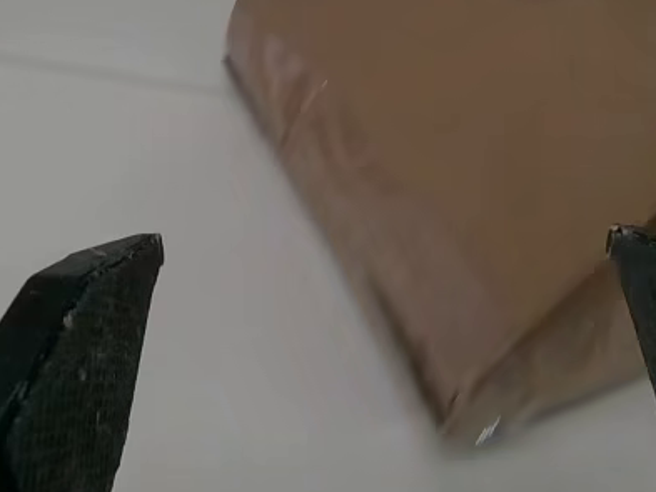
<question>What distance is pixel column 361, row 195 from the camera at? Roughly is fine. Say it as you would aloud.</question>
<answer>two hundred sixteen millimetres</answer>
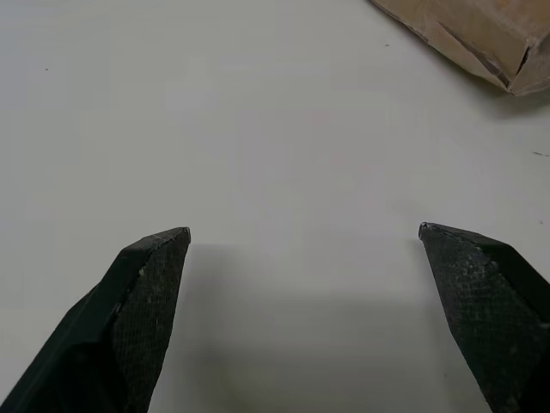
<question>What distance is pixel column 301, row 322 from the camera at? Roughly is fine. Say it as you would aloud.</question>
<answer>ninety-nine millimetres</answer>
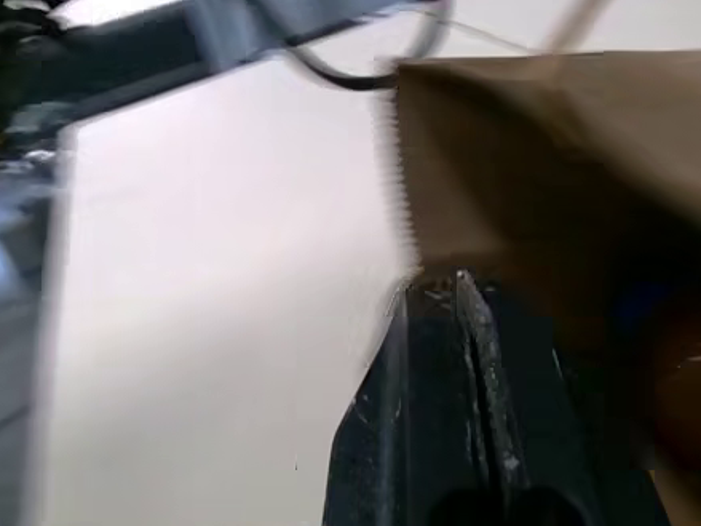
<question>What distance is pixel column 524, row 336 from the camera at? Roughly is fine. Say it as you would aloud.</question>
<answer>seventy-one millimetres</answer>
